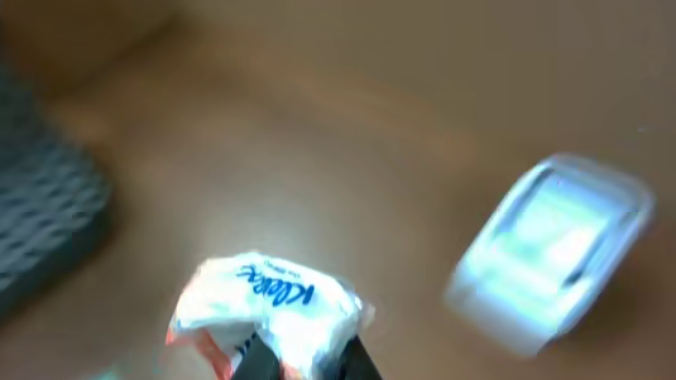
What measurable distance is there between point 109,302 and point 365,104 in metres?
0.410

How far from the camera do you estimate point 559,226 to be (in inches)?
13.69

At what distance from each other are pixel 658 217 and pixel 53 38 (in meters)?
0.872

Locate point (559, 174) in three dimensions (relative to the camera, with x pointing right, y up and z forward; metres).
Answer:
(0.192, 0.013, 0.370)

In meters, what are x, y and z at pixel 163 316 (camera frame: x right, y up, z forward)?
(-0.185, -0.134, 0.420)

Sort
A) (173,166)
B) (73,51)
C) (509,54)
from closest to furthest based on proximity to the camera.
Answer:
(509,54) < (173,166) < (73,51)

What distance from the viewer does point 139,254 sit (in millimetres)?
471

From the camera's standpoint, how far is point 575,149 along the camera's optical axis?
422 mm

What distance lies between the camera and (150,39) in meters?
0.768

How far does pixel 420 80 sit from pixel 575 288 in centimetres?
28.4

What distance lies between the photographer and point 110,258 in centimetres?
47.1

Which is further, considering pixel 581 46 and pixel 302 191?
pixel 302 191

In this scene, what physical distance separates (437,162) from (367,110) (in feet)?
0.430

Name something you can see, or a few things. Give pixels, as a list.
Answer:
- small white-and-red Kleenex packet [264, 304]

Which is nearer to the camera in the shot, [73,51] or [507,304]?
[507,304]

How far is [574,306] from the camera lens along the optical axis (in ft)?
1.061

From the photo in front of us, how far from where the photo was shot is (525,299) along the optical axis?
0.334 m

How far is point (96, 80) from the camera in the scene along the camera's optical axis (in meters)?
0.710
